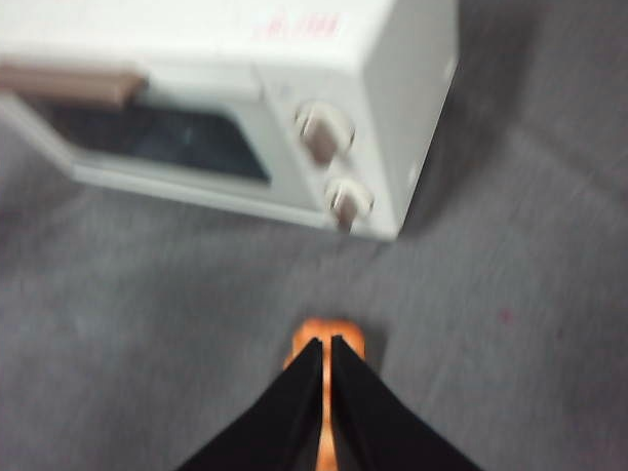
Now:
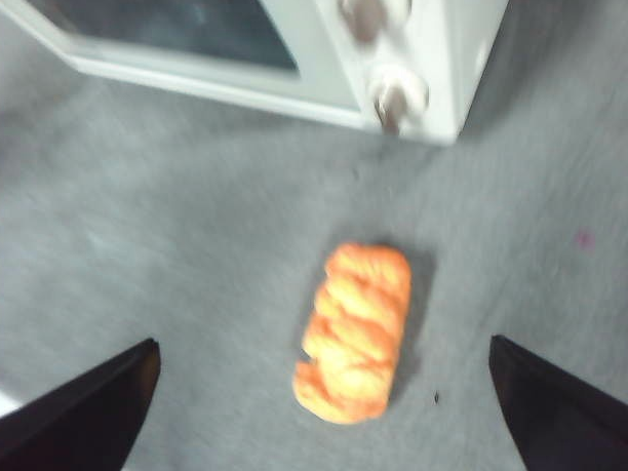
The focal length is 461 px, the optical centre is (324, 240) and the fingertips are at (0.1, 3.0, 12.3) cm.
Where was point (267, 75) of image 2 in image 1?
[243, 184]
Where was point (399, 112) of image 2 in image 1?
[350, 213]
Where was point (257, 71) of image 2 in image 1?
[235, 180]
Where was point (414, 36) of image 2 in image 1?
[357, 158]
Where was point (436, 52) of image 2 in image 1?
[375, 170]
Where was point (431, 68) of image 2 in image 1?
[372, 181]
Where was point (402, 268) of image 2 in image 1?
[358, 340]
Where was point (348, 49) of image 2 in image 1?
[310, 166]
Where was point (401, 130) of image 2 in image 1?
[352, 228]
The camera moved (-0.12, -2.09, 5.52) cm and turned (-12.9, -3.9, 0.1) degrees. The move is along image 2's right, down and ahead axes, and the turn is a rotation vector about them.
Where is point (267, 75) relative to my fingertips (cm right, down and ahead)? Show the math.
In image 1: (243, 184)
Lens distortion: small
Without the rotation = (243, 184) rotated by (12.9, 3.9, -0.1) degrees = (271, 75)
Disparity in x = 271 - 267 = 4 px, too small to triangulate
Depth ≈ 32.4 cm
Right of the camera = (x - centre x) · depth / focal length = (267 - 324) · 32.4 / 461 = -4.0 cm
Down from the camera = (y - centre y) · depth / focal length = (75 - 240) · 32.4 / 461 = -11.6 cm
Offset = (right, down, depth) - fingertips = (-4.0, -11.6, 32.4) - (0.1, 3.0, 12.3) = (-4.1, -14.6, 20.1) cm
Would closing now pinch that exact spot? no
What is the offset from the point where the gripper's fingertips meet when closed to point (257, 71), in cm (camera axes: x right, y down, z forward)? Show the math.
In image 1: (235, 180)
Lens distortion: small
Without the rotation = (235, 180) rotated by (12.9, 3.9, -0.1) degrees = (263, 71)
Disparity in x = 263 - 257 = 6 px, too small to triangulate
Depth ≈ 32.4 cm
Right of the camera = (x - centre x) · depth / focal length = (257 - 324) · 32.4 / 461 = -4.7 cm
Down from the camera = (y - centre y) · depth / focal length = (71 - 240) · 32.4 / 461 = -11.9 cm
Offset = (right, down, depth) - fingertips = (-4.7, -11.9, 32.4) - (0.1, 3.0, 12.3) = (-4.8, -14.9, 20.1) cm
Would closing now pinch that exact spot? no
